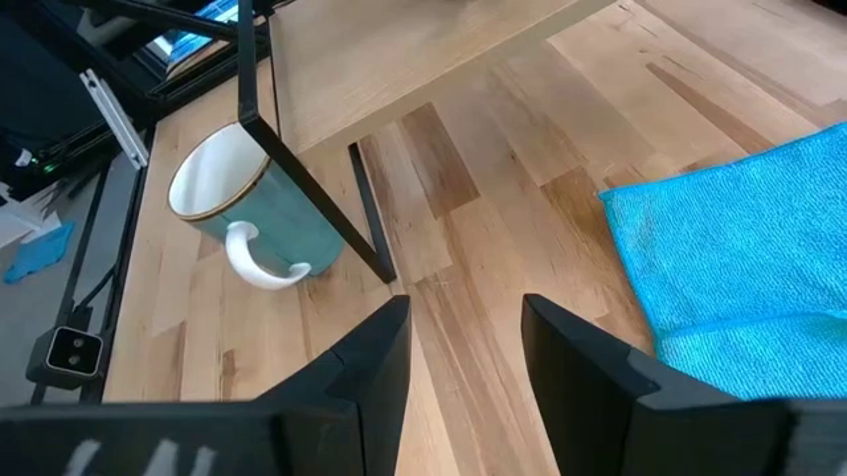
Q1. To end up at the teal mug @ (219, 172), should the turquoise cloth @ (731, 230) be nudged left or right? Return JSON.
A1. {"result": "left"}

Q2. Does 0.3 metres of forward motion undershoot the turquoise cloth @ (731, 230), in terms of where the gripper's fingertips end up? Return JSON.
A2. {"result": false}

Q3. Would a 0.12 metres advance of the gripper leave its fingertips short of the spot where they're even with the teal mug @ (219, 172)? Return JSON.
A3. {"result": true}

